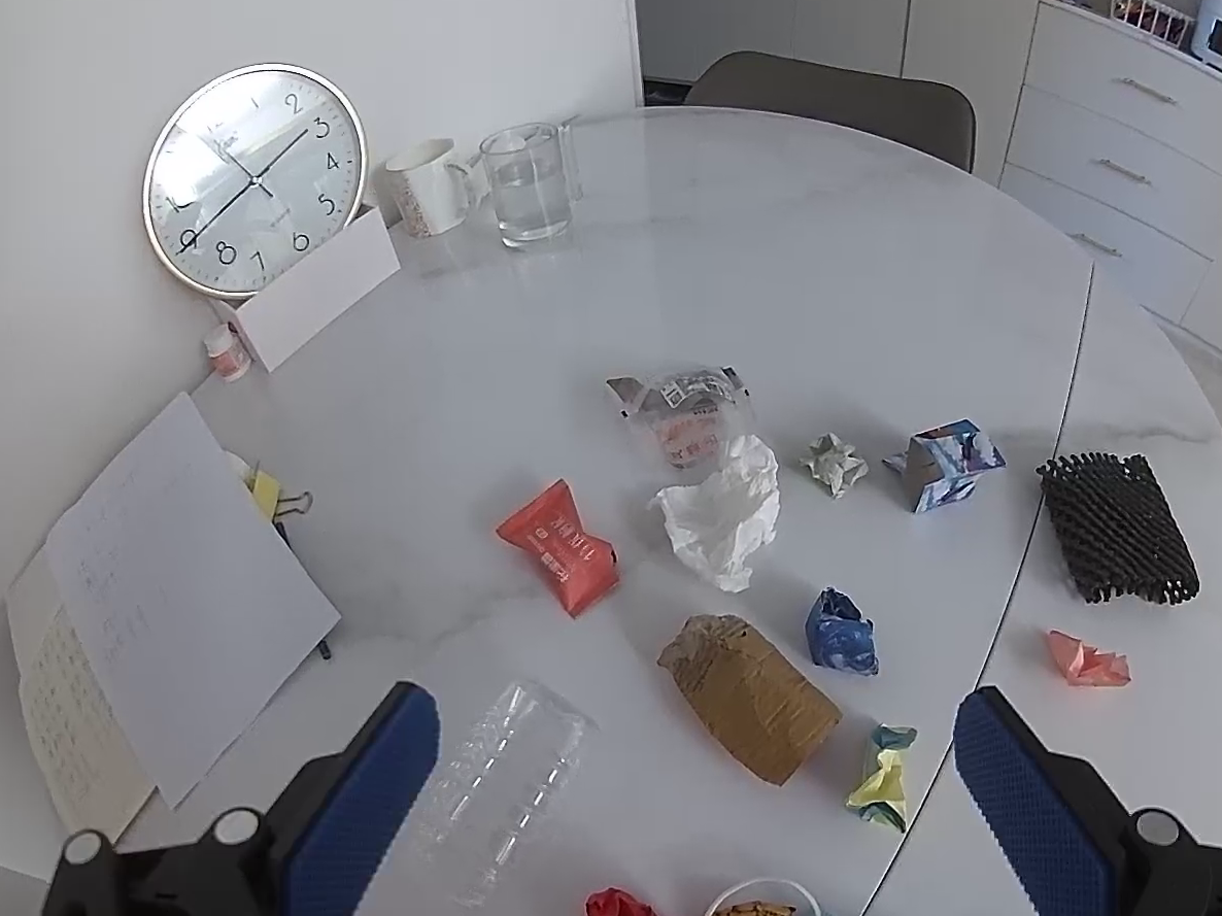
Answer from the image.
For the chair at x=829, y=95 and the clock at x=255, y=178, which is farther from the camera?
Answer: chair
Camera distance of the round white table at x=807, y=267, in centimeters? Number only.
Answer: 58.4
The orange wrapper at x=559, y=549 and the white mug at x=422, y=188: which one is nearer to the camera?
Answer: orange wrapper
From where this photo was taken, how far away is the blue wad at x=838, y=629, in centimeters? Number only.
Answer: 34.4
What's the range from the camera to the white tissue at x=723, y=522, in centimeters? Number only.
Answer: 41.4
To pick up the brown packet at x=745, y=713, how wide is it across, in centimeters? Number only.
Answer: 5.7
